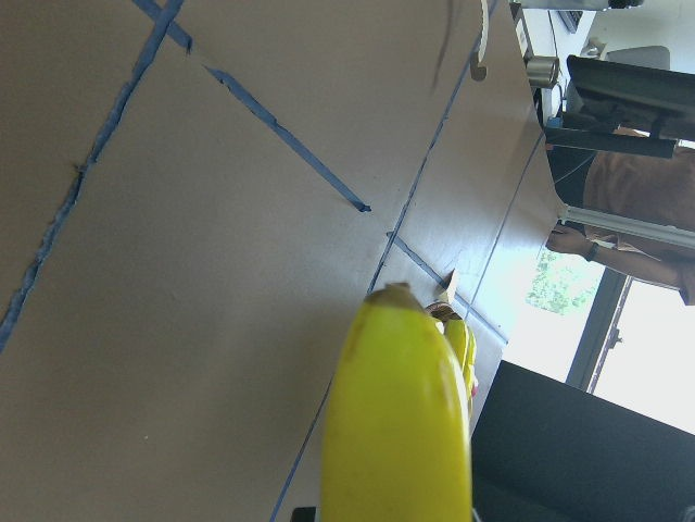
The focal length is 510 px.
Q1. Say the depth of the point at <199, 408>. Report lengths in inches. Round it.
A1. It's about 18 in away.

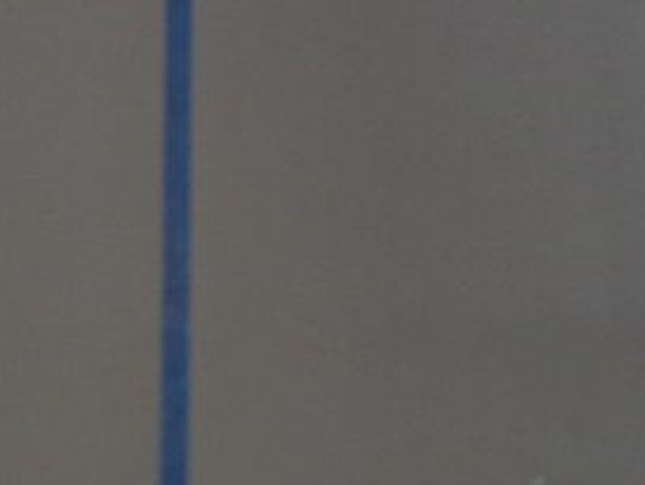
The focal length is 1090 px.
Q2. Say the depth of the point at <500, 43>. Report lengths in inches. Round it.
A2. It's about 17 in away.

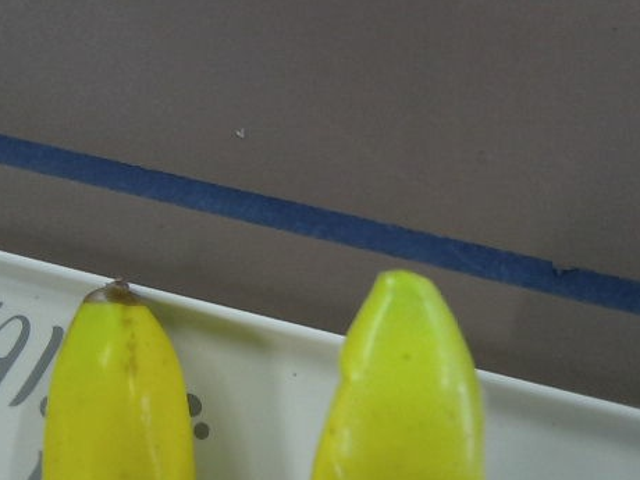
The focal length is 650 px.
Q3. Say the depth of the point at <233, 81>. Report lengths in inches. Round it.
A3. It's about 9 in away.

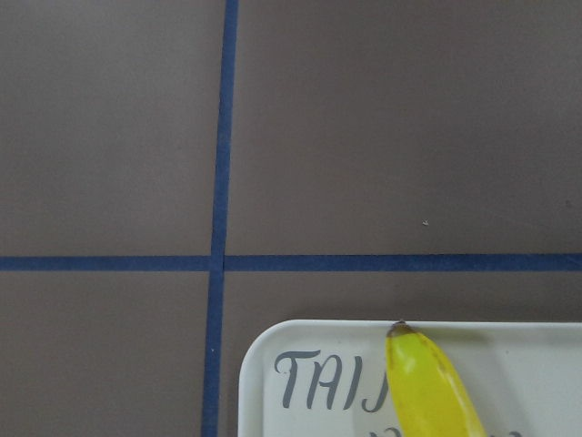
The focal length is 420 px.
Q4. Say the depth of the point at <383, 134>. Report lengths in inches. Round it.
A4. It's about 10 in away.

